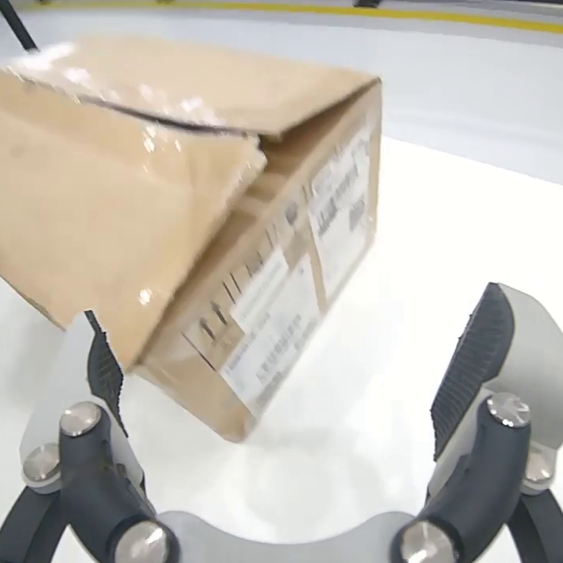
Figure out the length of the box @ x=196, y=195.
Looks like 0.315 meters.

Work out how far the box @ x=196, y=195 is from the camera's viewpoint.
Roughly 0.187 meters.

